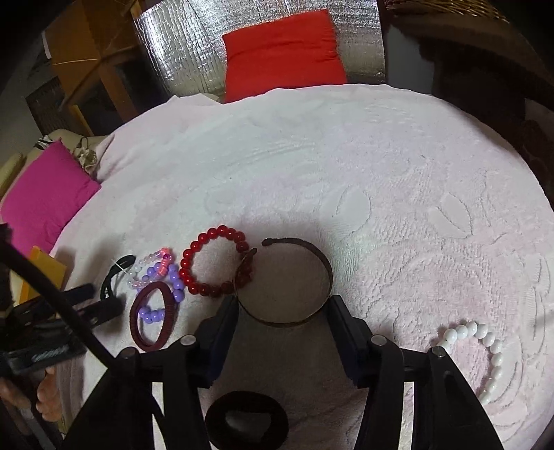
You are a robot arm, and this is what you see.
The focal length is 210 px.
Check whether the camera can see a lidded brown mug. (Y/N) N.
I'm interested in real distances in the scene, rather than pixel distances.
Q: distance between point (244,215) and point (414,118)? 304 millimetres.
